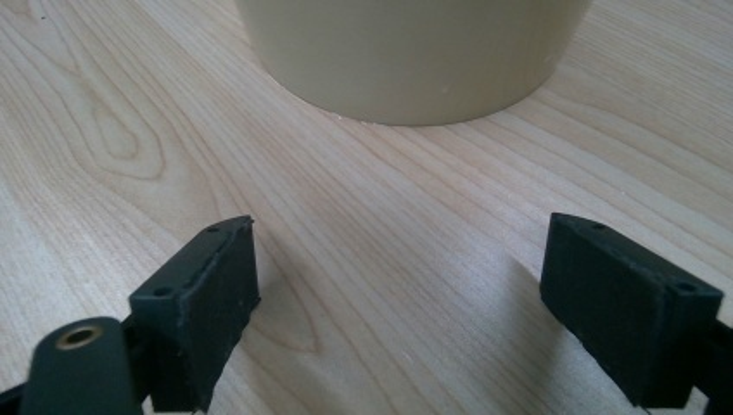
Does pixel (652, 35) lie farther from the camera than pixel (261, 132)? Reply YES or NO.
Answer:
YES
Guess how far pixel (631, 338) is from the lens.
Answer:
6.5 cm
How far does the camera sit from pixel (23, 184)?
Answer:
12.0 cm
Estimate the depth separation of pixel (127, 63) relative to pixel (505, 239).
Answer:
3.9 cm
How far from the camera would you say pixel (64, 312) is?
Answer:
10.0 cm
